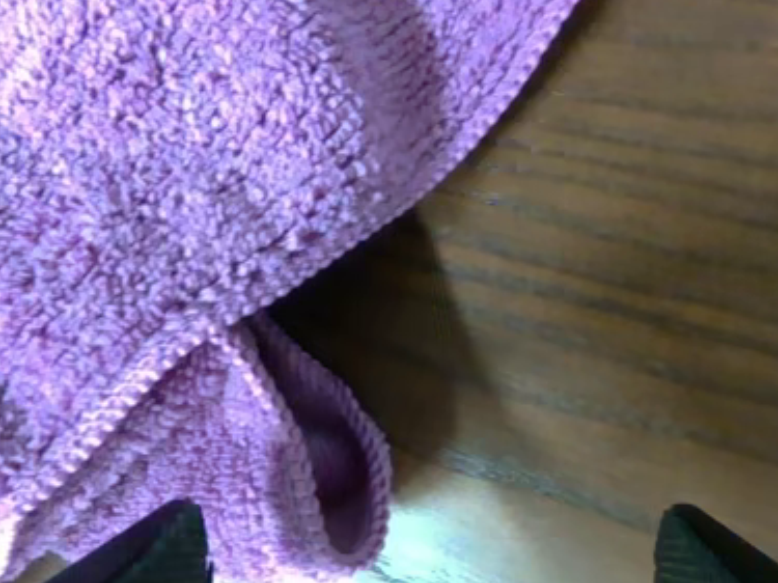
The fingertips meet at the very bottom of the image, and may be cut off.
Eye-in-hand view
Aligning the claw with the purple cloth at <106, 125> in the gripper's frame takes 0.050 m to the left and 0.054 m up.
